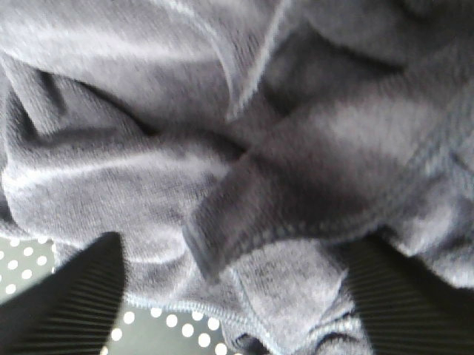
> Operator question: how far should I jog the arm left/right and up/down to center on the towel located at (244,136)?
right 0.00 m, up 0.03 m
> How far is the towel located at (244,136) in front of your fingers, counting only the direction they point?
0.04 m
